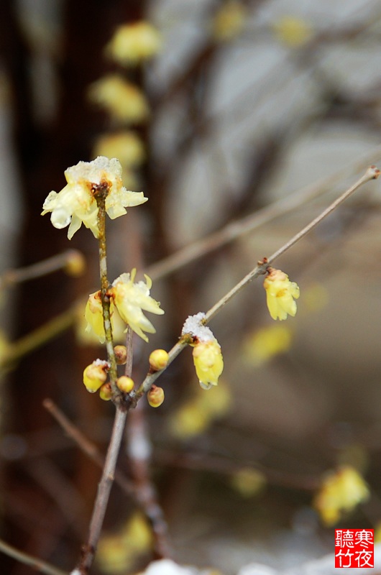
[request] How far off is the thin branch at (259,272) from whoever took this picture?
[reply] 24.1 centimetres
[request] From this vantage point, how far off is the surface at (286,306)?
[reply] 24.7 centimetres
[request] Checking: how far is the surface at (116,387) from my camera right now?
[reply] 22.9 centimetres
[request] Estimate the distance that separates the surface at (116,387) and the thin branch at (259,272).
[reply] 5.2 centimetres
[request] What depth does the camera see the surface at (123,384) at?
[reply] 22.7 centimetres
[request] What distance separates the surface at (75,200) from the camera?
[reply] 22.6 centimetres
